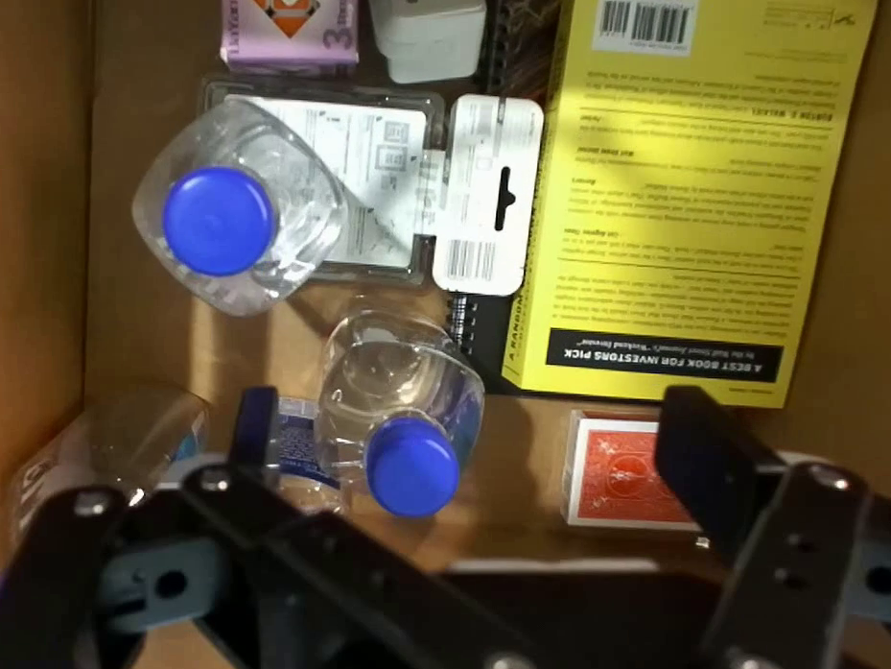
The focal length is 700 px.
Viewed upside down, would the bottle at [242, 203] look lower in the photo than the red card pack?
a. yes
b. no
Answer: a
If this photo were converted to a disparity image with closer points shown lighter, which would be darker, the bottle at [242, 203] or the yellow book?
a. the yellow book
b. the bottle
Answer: a
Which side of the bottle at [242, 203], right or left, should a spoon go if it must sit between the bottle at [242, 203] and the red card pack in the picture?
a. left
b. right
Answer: b
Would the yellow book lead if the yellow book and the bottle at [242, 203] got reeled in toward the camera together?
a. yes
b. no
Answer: b
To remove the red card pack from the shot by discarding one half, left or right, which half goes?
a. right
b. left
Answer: a
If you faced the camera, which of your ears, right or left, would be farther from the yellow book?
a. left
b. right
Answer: b
